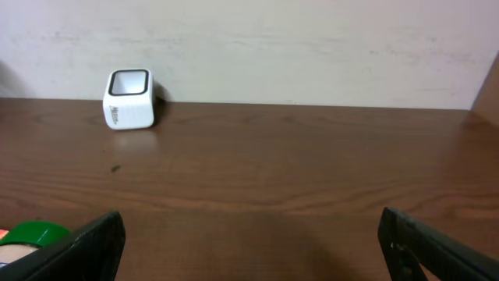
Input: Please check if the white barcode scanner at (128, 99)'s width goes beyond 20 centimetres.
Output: nope
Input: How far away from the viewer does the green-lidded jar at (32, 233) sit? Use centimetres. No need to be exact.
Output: ~21 centimetres
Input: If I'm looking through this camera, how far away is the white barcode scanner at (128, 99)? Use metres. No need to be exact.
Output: ~0.47 metres
